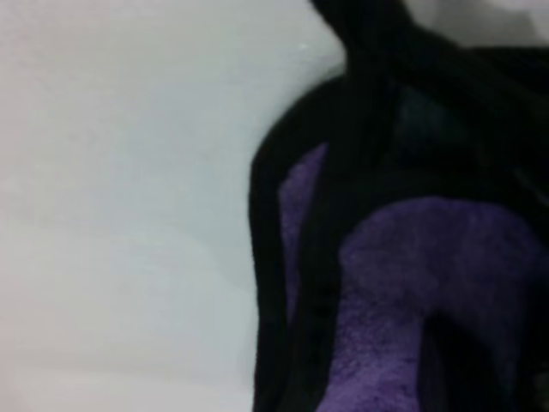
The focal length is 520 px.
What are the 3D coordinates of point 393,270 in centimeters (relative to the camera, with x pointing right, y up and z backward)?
(2.6, -1.3, -11.1)

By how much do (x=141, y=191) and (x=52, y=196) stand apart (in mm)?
26

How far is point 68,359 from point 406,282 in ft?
0.40

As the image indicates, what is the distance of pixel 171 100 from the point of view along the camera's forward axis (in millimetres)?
115

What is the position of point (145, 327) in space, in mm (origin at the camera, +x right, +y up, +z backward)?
(-38, -35, -158)

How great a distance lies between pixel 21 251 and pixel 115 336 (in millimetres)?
38

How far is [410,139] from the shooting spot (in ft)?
0.33

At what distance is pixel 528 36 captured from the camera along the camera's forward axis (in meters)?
0.09

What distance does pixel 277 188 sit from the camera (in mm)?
114

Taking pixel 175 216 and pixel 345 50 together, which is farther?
pixel 175 216

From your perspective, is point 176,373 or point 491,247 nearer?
point 491,247

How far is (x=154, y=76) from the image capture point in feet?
0.37

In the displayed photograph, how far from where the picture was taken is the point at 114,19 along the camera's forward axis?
0.352 feet

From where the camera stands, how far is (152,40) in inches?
4.25

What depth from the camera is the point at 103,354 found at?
171mm

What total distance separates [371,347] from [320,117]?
5.2 centimetres

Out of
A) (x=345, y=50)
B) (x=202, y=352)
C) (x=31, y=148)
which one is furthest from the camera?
(x=202, y=352)

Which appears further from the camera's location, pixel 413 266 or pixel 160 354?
pixel 160 354

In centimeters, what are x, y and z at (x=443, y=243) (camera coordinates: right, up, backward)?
(3.5, -0.7, -10.6)

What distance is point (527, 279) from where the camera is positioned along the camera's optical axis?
10.2cm

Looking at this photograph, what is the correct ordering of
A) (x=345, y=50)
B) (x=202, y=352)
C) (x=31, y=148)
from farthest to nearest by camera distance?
(x=202, y=352), (x=31, y=148), (x=345, y=50)

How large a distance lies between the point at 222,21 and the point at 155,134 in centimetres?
3.1
